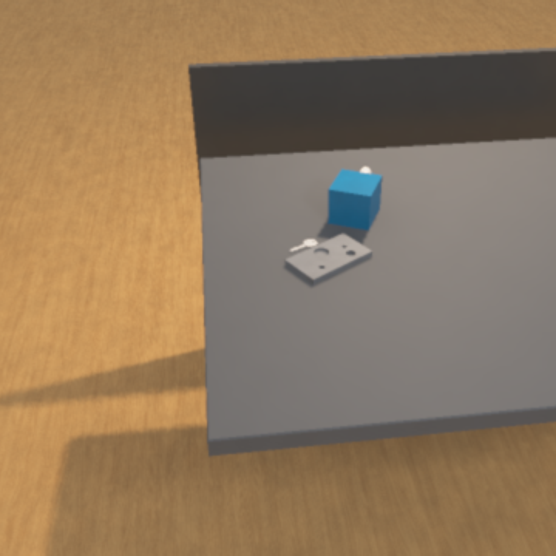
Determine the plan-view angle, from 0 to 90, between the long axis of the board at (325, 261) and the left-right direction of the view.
~38°
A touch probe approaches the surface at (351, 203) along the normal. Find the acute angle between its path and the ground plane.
~0°
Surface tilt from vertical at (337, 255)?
~90°
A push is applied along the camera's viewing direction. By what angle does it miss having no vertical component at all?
~36°
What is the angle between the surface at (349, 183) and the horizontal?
~0°
